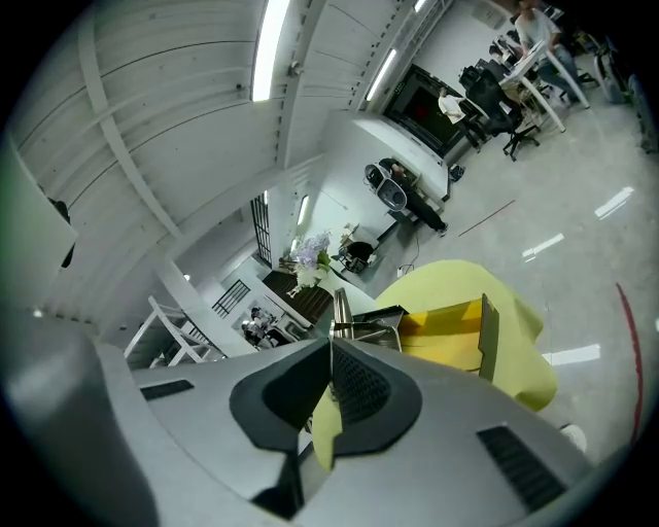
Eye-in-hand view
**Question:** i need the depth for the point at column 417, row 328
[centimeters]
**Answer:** 30.8 cm.

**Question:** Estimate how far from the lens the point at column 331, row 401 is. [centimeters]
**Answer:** 36.7 cm.

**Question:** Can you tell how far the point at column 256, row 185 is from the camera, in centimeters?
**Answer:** 233.6 cm.

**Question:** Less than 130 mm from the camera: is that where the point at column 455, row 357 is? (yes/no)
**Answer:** No.

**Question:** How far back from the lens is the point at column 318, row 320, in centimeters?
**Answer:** 377.4 cm.

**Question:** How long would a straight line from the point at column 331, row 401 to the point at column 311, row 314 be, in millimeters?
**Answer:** 3626 mm.

